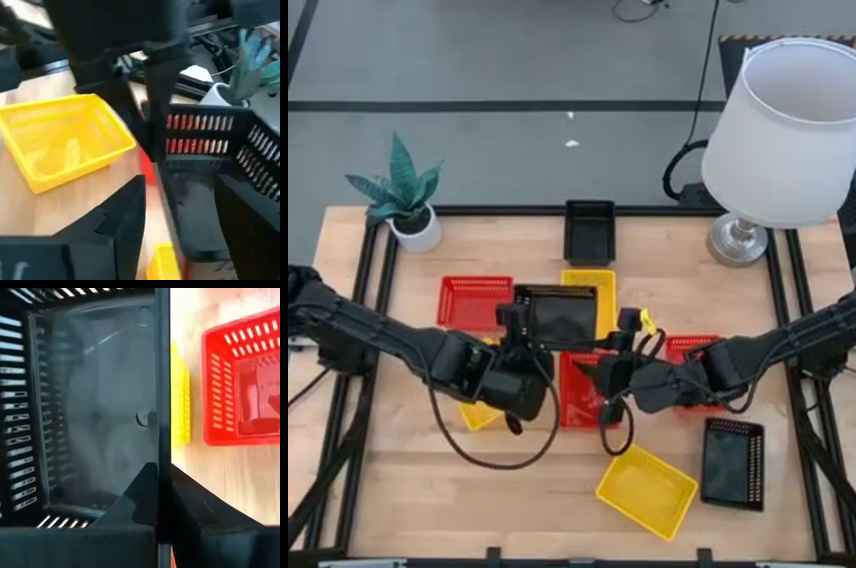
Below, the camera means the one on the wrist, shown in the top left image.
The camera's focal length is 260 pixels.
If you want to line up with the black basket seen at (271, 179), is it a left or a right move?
Right
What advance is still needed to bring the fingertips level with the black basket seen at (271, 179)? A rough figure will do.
10 cm
